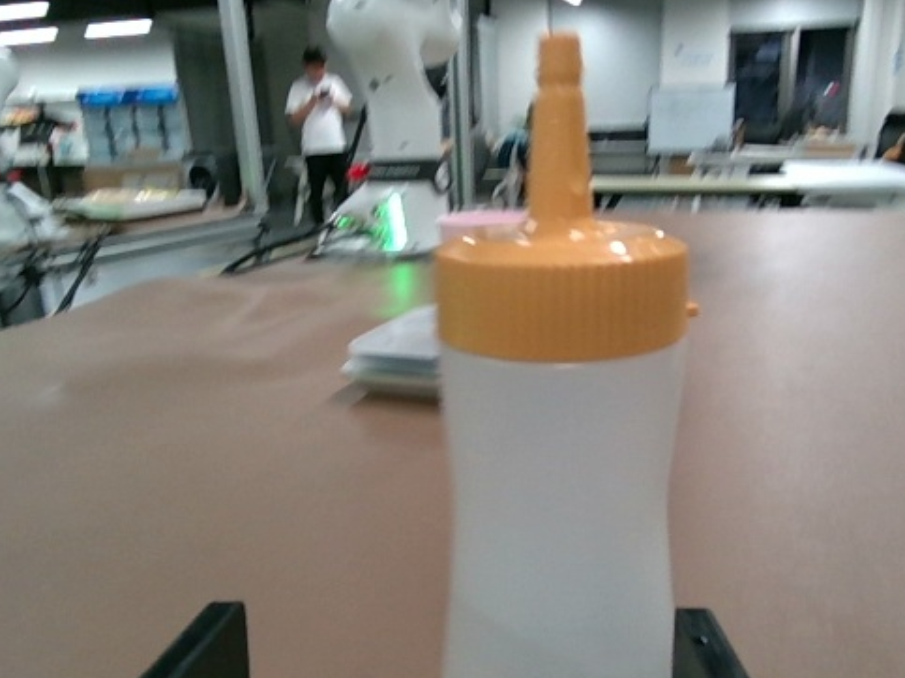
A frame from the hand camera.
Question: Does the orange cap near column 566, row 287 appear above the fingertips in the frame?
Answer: yes

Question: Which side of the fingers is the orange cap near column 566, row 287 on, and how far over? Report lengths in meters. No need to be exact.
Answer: right by 0.02

